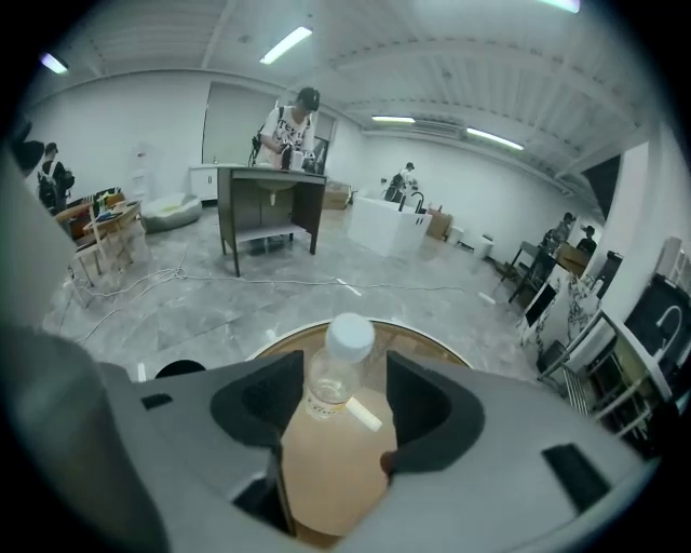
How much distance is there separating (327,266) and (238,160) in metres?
3.257

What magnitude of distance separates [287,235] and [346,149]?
13.828 ft

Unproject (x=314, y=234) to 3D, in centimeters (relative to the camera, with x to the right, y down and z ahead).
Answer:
(-26.6, -36.5, 148.8)

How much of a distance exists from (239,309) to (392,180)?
450.2cm

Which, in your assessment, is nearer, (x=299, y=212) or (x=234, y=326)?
(x=234, y=326)

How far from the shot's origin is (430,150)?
11.185 feet

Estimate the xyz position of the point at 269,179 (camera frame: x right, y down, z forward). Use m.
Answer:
(-0.508, -0.649, 0.976)

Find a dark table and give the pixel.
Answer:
(270,205)

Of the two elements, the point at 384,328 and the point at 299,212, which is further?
the point at 299,212

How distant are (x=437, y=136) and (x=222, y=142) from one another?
4.820 metres

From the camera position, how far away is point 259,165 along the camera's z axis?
83.9cm

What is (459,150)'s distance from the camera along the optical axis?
2956mm

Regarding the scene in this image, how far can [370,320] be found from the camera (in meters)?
0.403

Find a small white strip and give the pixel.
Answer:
(363, 415)

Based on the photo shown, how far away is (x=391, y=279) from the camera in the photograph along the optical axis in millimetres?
1495

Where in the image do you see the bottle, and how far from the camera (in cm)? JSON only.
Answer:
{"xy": [336, 373], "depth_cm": 14.3}

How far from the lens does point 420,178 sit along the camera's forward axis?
151.68 inches

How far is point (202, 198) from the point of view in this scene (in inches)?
86.81

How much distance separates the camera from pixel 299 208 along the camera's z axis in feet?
5.011
